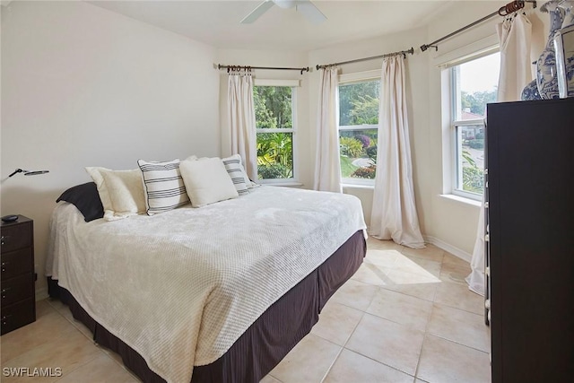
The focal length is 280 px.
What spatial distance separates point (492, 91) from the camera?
2441 millimetres

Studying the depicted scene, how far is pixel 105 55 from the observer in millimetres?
2570

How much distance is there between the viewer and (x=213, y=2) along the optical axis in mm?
2504

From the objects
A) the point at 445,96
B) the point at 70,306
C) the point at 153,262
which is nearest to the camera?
the point at 153,262

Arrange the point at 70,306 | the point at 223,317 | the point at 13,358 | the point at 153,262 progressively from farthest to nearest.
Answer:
the point at 70,306
the point at 13,358
the point at 153,262
the point at 223,317

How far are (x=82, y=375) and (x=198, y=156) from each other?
2.44 metres

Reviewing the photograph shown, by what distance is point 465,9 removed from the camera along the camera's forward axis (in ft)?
8.26

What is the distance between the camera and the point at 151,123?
2.96 meters

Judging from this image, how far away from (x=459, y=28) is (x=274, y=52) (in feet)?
7.16

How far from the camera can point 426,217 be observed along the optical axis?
331 cm

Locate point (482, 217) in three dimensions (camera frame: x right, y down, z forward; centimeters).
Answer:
(147, 20, 209)

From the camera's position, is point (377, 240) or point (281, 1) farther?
point (377, 240)

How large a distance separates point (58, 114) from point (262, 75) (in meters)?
2.34

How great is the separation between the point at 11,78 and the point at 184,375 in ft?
8.12

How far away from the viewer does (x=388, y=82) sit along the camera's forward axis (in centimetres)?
327

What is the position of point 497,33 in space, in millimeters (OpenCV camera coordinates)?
(1636, -1228, 2154)

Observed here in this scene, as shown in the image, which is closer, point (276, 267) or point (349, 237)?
point (276, 267)

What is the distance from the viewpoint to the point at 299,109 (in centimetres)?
397

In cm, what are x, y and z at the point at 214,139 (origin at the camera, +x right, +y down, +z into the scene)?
(-95, -69, 365)

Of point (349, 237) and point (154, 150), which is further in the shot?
point (154, 150)

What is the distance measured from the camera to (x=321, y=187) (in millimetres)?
3811

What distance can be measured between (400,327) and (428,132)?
227 cm

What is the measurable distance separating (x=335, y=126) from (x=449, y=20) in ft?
5.20
